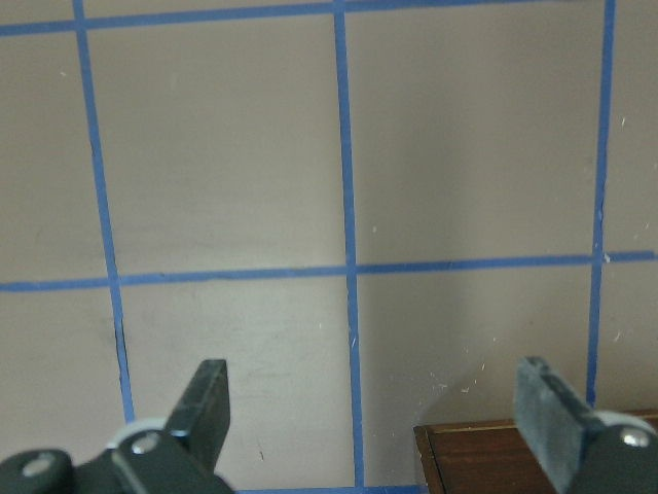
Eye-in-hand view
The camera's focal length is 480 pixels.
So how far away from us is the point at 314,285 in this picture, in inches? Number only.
18.8
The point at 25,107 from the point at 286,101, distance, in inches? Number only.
9.9
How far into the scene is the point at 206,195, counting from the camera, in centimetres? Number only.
46.6
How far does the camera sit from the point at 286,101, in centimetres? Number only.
45.1
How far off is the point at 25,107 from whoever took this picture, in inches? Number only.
18.0
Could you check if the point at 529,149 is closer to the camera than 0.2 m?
No.
